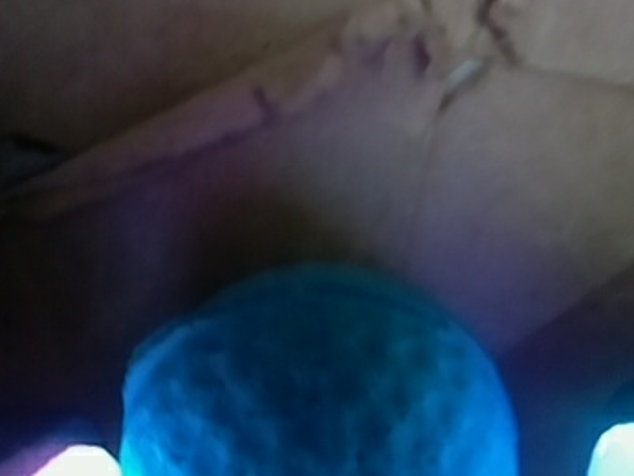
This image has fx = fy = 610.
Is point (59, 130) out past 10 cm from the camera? No.
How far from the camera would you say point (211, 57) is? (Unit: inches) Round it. 3 in.
